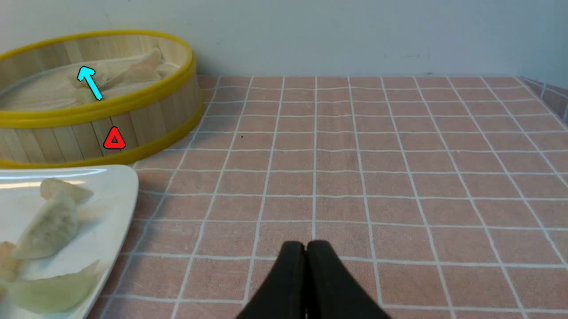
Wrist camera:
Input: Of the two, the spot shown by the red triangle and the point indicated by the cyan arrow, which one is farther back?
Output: The point indicated by the cyan arrow.
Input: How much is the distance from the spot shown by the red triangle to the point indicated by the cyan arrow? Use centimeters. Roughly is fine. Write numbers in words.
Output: Twenty-two centimetres.
